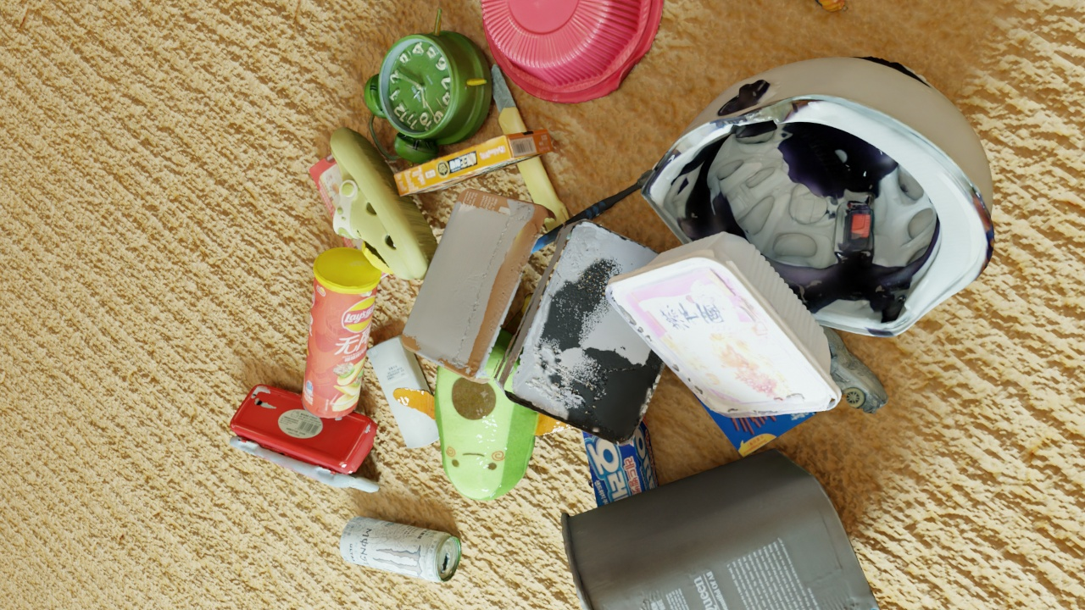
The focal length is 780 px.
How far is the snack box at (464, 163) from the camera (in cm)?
78.7
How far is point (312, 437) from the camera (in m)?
0.952
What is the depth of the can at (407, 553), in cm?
96.1
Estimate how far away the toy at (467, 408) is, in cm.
84.2
